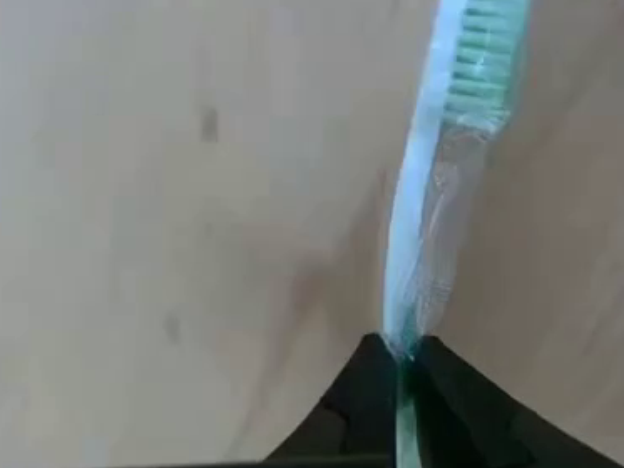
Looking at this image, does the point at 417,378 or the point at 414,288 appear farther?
the point at 414,288

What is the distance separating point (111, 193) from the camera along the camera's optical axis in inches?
4.85

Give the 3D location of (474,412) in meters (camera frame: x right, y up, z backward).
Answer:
(0.022, -0.024, -0.071)

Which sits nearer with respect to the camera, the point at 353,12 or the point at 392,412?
the point at 392,412

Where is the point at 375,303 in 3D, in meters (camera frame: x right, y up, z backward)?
(0.014, -0.015, -0.117)

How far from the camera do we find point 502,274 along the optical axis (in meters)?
0.111

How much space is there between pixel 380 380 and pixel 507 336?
0.145ft

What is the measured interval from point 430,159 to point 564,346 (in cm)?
5.0

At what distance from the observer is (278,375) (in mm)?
124

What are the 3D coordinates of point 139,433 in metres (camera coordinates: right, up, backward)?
(-0.042, -0.049, -0.132)

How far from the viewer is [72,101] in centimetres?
12.1

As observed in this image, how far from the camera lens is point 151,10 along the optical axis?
115 millimetres

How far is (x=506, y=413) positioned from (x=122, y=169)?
0.305 feet

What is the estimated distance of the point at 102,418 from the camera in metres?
0.133

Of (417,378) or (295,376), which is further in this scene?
(295,376)

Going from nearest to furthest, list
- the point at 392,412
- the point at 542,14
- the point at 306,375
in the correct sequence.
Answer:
the point at 392,412 → the point at 542,14 → the point at 306,375

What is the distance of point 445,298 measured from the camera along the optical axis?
11.4 cm

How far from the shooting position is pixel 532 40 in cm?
10.3

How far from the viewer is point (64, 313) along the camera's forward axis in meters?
0.130

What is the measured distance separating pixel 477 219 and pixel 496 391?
0.043 meters

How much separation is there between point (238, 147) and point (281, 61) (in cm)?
2.0

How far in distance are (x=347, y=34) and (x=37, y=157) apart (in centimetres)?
7.3

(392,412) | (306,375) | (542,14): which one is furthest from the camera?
(306,375)
